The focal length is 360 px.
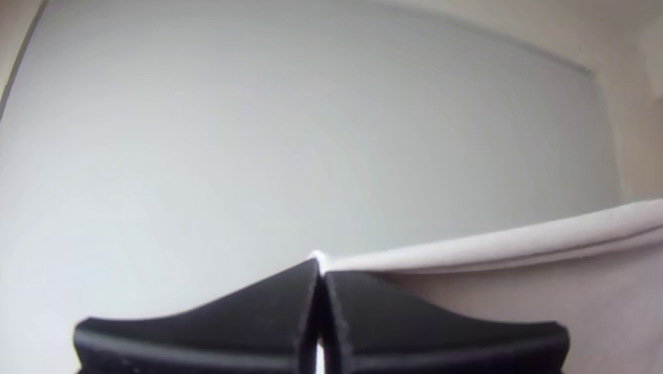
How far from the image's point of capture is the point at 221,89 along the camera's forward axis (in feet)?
2.419

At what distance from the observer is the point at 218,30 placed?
0.767 metres

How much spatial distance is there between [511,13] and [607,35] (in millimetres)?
665

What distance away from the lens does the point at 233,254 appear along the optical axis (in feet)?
2.190

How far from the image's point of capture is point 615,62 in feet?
3.664

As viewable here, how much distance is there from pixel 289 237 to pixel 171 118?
1.153ft

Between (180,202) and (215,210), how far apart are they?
7.2 centimetres

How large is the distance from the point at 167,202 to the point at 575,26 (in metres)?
1.514

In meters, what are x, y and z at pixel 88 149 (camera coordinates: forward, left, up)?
(0.649, 0.520, 0.076)

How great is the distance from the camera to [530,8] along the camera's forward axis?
103.6 cm

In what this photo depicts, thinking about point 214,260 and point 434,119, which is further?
point 434,119

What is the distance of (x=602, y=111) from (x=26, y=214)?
5.650 feet

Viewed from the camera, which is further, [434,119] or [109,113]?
[434,119]

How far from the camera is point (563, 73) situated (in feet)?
3.266

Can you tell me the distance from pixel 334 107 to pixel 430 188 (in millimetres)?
277

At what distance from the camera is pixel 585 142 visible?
0.943 meters

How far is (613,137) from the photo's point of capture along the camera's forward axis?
0.991 metres

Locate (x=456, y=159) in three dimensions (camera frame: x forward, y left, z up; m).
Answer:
(0.814, -0.295, 0.064)

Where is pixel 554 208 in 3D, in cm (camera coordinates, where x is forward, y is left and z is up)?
(85.1, -60.6, -6.3)

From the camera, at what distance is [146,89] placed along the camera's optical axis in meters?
0.703
